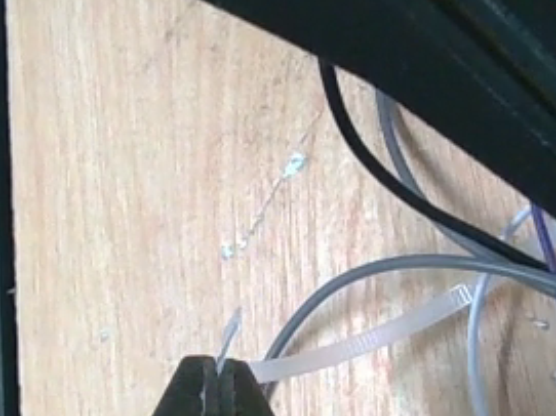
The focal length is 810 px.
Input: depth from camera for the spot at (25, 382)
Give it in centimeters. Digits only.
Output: 25.6
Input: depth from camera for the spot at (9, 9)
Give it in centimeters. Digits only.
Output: 30.4
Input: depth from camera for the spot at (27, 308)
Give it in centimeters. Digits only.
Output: 26.3
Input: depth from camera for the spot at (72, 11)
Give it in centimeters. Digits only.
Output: 28.1
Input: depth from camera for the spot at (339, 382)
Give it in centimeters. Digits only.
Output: 19.1
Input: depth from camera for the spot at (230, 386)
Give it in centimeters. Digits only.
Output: 12.4
